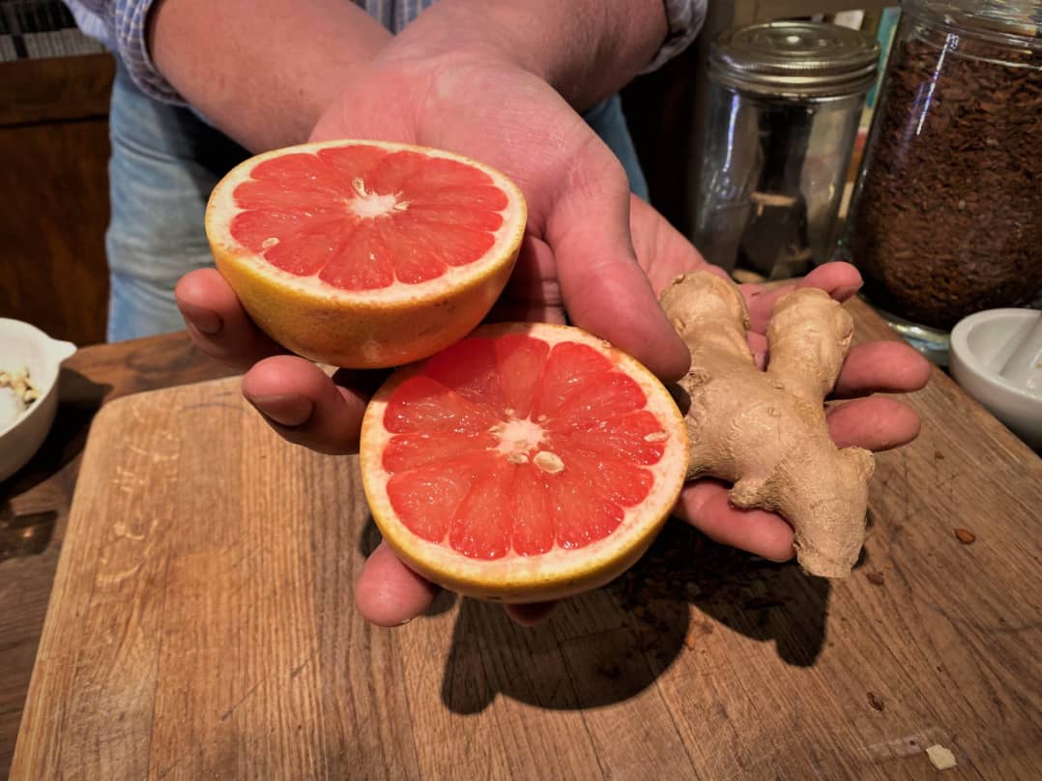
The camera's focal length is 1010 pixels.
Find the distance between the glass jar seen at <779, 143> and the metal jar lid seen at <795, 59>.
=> Looks like 57mm.
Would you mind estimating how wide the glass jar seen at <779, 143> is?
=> Approximately 82mm.
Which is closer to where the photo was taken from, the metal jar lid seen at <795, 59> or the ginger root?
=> That would be the ginger root.
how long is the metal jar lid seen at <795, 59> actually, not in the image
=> Best guess, 87mm.
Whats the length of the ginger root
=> It comes to about 116mm.
